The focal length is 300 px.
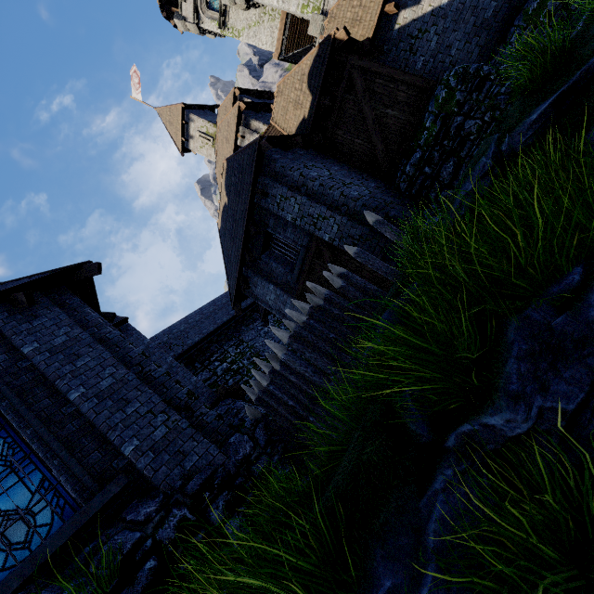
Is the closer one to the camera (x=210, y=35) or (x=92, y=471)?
(x=92, y=471)

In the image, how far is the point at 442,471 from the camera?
188 cm

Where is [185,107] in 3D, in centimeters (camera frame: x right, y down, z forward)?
(-948, -1610, 2519)

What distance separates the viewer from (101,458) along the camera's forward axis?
4922mm

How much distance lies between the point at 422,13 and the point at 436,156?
6028mm

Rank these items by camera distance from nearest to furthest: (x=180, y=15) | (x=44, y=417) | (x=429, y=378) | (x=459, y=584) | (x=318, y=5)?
(x=459, y=584) → (x=429, y=378) → (x=44, y=417) → (x=318, y=5) → (x=180, y=15)

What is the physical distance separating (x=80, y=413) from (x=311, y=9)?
39.1 metres

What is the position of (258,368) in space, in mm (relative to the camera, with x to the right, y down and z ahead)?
(-2859, 5271, 22047)

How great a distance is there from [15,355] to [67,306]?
57.3 inches

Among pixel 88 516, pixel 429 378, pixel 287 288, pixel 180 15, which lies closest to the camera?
pixel 429 378

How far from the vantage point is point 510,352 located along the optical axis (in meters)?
1.86

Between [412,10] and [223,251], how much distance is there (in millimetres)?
11687

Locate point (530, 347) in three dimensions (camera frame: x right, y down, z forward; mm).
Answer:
(1451, 315, 1847)

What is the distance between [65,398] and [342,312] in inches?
213

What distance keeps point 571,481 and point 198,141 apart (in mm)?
30388

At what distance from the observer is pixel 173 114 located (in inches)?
1041

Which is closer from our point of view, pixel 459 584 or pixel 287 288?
pixel 459 584

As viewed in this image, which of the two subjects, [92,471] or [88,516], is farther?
[92,471]

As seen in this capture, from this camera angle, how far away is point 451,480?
1843 millimetres

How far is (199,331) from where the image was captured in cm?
2256

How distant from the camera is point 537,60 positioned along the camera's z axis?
449cm

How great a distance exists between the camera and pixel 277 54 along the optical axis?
34.7m

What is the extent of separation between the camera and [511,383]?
1.74 m
